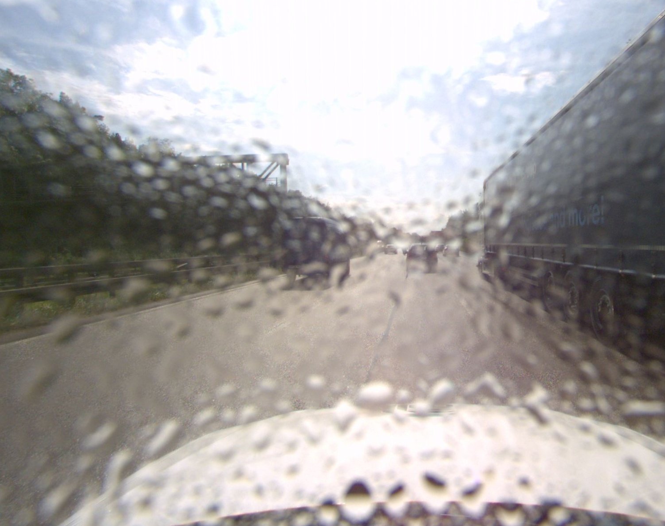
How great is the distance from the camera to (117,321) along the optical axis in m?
9.91

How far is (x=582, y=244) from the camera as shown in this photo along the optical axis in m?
6.26

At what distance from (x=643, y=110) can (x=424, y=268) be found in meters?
18.5

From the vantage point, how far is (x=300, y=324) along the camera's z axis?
28.8ft

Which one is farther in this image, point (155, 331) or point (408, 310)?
point (408, 310)

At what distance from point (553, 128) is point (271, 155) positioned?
2534 centimetres

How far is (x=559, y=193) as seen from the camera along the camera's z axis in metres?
7.36

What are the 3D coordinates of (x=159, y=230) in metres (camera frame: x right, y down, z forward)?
(-24.66, -4.87, 69.29)

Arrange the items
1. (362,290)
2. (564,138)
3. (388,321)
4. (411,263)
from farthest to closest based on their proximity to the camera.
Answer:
(411,263) → (362,290) → (388,321) → (564,138)

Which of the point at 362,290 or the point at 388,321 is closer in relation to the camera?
the point at 388,321

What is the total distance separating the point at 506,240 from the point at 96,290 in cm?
1095

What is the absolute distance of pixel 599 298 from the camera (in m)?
6.02

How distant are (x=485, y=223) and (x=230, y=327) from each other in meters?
11.1

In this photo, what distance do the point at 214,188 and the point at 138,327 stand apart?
24798 mm

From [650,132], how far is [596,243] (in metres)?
1.97

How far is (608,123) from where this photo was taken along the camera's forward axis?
525 centimetres

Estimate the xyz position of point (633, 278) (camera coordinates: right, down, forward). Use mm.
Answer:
(3813, 216, 4874)

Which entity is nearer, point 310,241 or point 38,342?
point 38,342

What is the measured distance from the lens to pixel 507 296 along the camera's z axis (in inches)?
455

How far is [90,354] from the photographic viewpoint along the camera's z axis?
7051 millimetres

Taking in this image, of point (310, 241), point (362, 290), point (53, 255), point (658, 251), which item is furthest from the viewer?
point (53, 255)

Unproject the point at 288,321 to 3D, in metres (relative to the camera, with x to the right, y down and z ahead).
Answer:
(-0.81, 1.15, 9.07)

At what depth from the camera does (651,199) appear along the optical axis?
4.23 m
